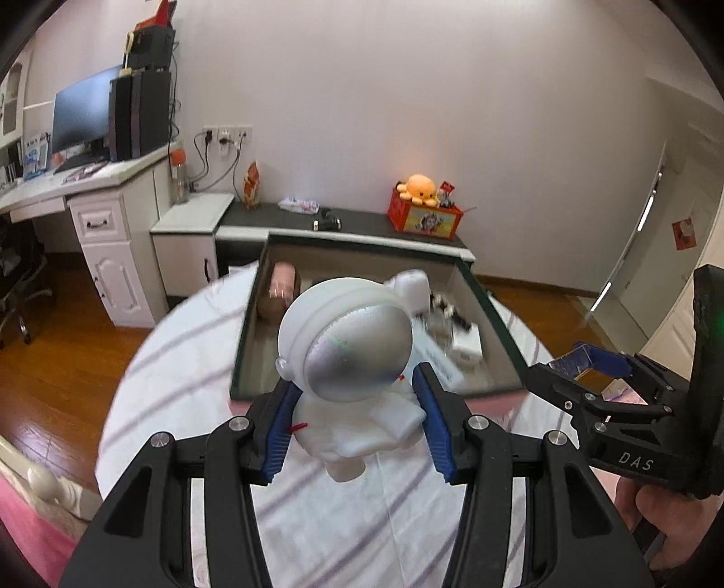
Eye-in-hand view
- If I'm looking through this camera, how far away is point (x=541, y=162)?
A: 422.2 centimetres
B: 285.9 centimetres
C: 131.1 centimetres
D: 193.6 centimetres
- C
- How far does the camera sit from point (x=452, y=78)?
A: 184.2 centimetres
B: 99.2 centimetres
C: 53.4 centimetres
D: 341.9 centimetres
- B
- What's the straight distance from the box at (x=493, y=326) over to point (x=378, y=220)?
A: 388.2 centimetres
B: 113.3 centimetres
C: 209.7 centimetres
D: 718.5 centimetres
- B
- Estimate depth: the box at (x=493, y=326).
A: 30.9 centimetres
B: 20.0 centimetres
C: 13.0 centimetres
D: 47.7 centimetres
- A
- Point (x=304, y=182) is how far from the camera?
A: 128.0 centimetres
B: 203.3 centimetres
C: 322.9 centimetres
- A
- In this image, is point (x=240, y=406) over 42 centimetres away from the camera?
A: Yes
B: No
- B
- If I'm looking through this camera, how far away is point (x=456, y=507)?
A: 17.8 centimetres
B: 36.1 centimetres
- A
